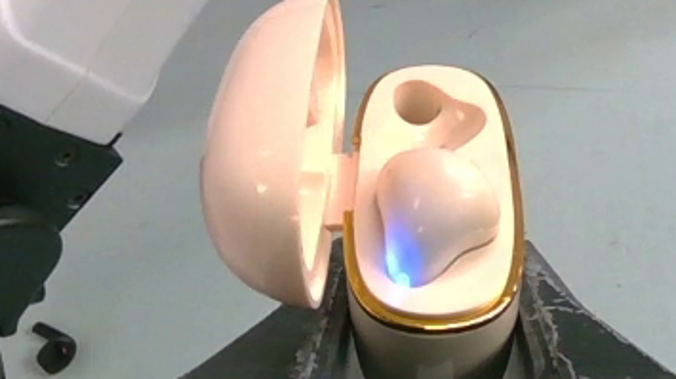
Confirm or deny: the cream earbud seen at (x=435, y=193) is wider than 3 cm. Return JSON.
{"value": false}
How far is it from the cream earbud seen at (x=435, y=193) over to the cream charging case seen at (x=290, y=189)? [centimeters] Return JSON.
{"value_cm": 1.8}
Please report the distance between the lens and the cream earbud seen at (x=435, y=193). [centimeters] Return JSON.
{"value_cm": 9.9}
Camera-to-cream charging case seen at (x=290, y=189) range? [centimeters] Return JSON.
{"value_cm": 9.1}
